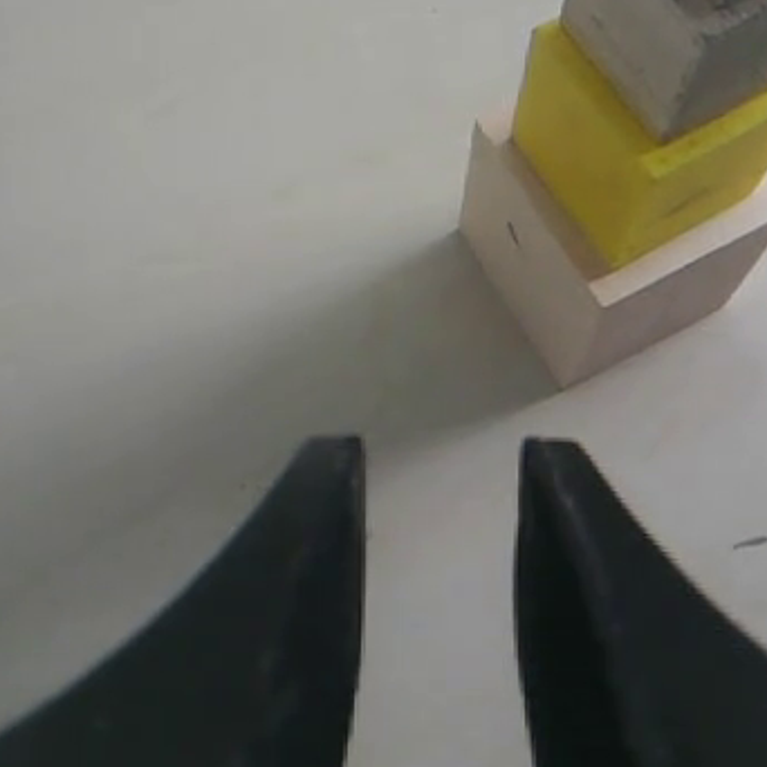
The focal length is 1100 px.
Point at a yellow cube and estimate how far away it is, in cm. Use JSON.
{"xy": [633, 191], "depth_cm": 31.5}
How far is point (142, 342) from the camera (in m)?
0.42
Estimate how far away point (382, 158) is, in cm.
46.6
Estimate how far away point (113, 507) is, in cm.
38.8
